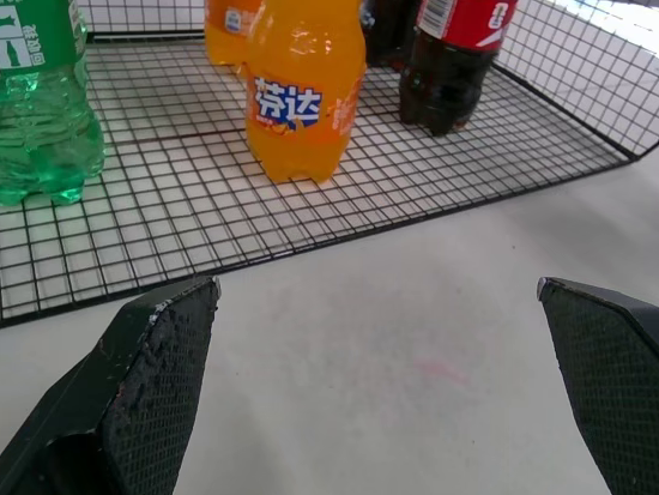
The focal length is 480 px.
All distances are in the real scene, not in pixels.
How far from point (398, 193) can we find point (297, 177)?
0.203 feet

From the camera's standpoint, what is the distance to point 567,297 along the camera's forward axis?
0.091 metres

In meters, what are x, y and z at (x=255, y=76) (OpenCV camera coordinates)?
(-0.037, -0.087, 0.243)

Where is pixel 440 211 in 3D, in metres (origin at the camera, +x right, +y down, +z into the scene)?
(0.065, -0.021, 0.278)

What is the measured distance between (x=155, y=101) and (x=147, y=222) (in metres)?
0.125

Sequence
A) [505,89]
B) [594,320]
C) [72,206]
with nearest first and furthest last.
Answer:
[594,320], [72,206], [505,89]

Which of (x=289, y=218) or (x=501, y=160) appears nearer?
(x=289, y=218)

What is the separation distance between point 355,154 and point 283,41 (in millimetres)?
104

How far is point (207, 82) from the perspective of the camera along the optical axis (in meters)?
0.352

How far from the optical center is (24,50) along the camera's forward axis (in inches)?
7.21

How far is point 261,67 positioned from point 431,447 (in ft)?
0.624

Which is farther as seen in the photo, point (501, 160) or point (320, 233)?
point (501, 160)

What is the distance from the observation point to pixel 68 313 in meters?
0.190

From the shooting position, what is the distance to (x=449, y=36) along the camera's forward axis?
11.75 inches

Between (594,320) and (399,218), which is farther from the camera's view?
(399,218)

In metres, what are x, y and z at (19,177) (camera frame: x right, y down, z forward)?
(-0.143, -0.032, 0.220)

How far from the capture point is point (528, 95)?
43.8 cm

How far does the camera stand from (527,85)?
44.0 cm

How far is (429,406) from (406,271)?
0.242ft

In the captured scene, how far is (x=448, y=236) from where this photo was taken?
26.4cm

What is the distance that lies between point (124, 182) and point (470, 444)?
21.3 centimetres

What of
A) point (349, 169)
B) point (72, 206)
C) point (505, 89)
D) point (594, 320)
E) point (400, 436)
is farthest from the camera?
point (505, 89)

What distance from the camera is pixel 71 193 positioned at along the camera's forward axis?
0.236 meters
